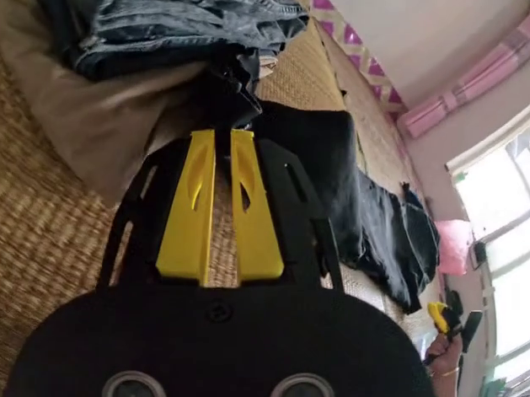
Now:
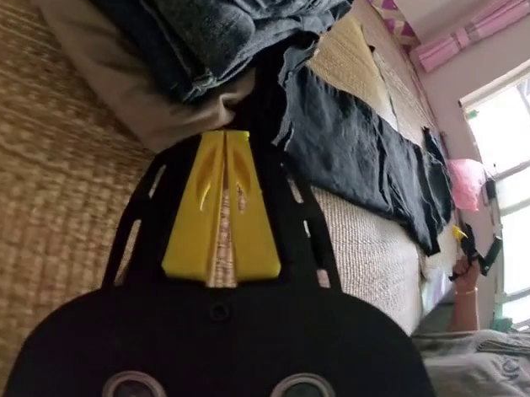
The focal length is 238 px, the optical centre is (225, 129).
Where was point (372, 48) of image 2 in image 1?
[342, 92]
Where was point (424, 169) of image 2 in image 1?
[402, 220]
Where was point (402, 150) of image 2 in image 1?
[373, 196]
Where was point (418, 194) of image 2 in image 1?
[392, 245]
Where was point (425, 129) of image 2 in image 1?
[404, 184]
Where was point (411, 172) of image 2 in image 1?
[384, 220]
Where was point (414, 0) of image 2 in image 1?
[402, 66]
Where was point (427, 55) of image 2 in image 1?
[414, 120]
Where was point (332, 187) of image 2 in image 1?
hidden
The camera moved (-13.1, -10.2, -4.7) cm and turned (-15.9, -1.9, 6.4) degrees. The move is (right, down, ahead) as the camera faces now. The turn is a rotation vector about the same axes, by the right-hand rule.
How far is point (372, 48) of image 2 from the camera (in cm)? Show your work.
Match in image 1: (342, 92)
Lens distortion: too large to triangulate
Estimated depth ~ 95.1 cm
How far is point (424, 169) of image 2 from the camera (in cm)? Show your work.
Match in image 1: (402, 220)
Lens distortion: too large to triangulate
Estimated depth ~ 77.6 cm
